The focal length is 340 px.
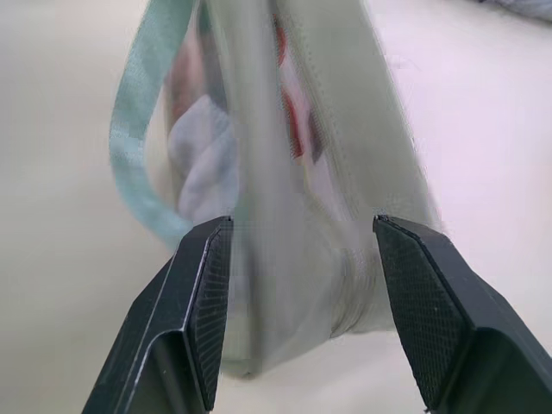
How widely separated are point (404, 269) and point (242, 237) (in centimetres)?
4.6

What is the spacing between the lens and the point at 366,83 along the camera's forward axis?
0.121m

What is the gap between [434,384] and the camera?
6.7 centimetres

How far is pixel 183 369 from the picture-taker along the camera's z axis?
0.204ft

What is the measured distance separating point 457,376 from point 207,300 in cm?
4.9

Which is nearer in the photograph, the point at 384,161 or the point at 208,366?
the point at 208,366

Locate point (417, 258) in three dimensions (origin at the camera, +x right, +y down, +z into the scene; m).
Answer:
(0.032, 0.011, 0.074)

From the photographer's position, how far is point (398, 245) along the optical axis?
0.279 feet

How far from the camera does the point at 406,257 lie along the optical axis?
3.13 inches

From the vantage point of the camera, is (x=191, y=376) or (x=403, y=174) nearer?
(x=191, y=376)

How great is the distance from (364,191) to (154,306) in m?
0.084

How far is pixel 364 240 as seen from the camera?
11.6cm

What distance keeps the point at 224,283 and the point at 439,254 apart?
4.9cm

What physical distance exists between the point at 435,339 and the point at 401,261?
0.84 inches

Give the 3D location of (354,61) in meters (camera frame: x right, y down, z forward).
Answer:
(0.030, -0.052, 0.122)

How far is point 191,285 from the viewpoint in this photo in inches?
2.58

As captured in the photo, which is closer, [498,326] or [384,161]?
[498,326]

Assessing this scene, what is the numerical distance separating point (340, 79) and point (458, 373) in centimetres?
9.9

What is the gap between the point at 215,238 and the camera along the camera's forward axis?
0.079 meters

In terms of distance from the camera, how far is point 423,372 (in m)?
0.071

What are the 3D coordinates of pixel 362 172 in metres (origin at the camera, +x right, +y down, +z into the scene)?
(0.032, -0.012, 0.121)
